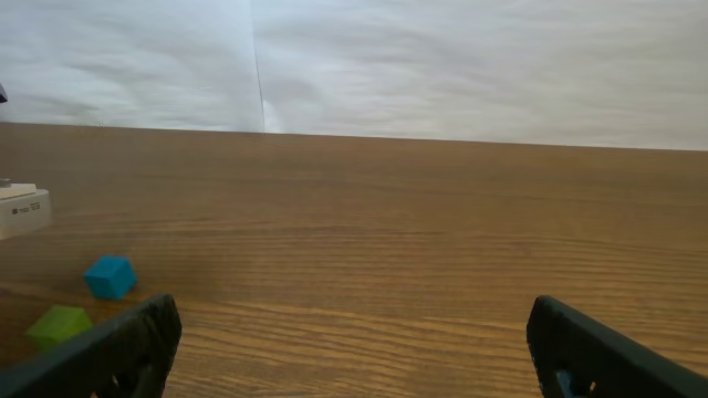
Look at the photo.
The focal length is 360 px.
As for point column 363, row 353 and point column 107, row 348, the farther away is point column 363, row 353.
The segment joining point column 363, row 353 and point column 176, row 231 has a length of 26.2cm.
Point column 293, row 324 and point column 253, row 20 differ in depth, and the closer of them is point column 293, row 324.
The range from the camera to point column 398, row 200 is 46.5cm.
